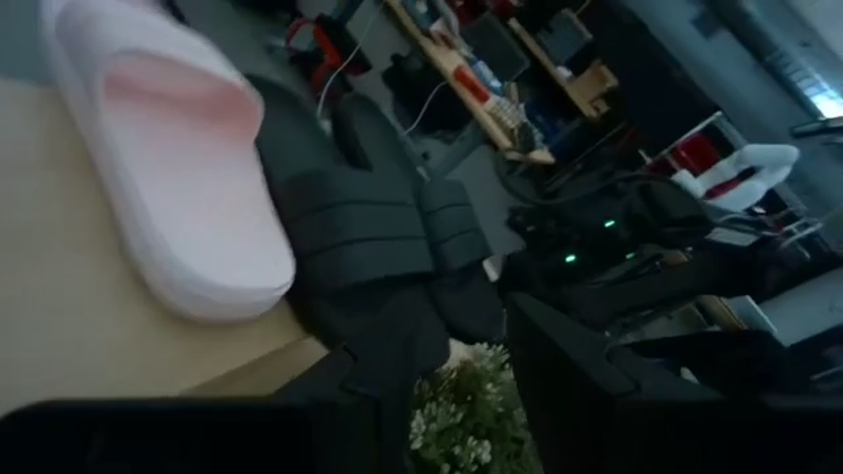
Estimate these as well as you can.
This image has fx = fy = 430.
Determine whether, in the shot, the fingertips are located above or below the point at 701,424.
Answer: Above
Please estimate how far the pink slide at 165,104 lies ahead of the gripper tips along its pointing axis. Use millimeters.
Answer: Approximately 159 mm
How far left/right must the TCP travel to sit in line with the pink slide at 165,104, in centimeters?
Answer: Left: 16.0 cm
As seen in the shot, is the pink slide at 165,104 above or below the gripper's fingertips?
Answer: Above
